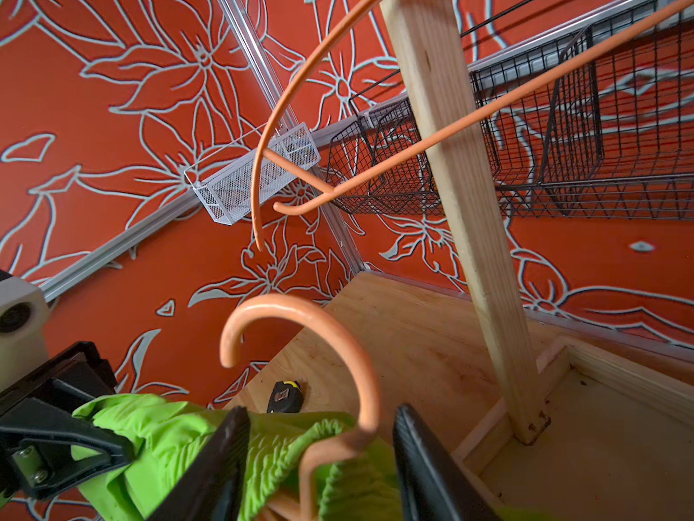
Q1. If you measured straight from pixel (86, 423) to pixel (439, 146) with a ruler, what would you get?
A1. 297mm

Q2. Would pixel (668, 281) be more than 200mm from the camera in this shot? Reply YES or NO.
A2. YES

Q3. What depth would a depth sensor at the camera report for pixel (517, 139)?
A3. 419mm

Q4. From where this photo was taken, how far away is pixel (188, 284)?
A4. 659mm

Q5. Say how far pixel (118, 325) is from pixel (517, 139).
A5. 792mm

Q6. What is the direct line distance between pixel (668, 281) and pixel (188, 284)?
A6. 823mm

